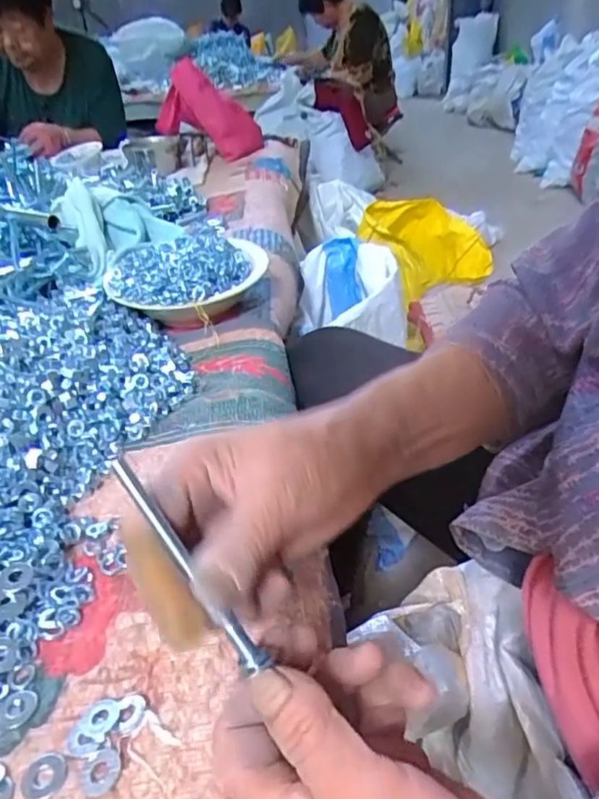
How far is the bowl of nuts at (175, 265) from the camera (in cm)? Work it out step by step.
Edges: (103, 284), (267, 259)
Real size ≈ 18.1 cm
Apparent size = √((267 − 103)² + (284 − 259)²) = 166 px
Focal length ≈ 580 px
Depth = focal length × real size ÷ apparent size = 580 × 18.1 ÷ 166 = 63.2 cm
